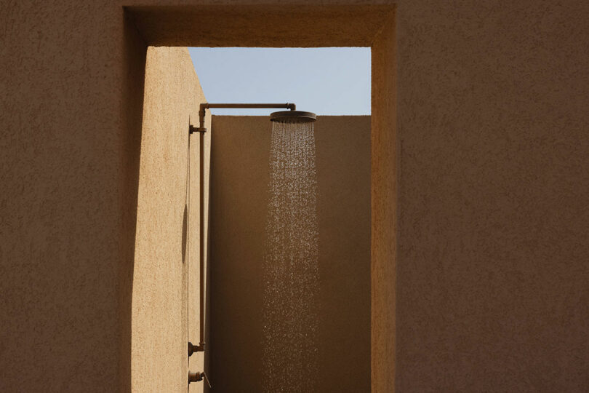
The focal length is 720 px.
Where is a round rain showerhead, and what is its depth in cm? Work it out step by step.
Position in the image: (293, 116)
Opposite edges: (270, 116), (316, 117)
Apparent span = √((316 - 270)² + (117 - 116)²) = 46 px
Physical span ≈ 21.0 cm
Distance = focal length × physical span / apparent span = 720 × 21.0 / 46 = 328.7 cm
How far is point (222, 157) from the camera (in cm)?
449.2
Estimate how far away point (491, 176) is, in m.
2.16
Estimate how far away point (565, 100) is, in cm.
216.6
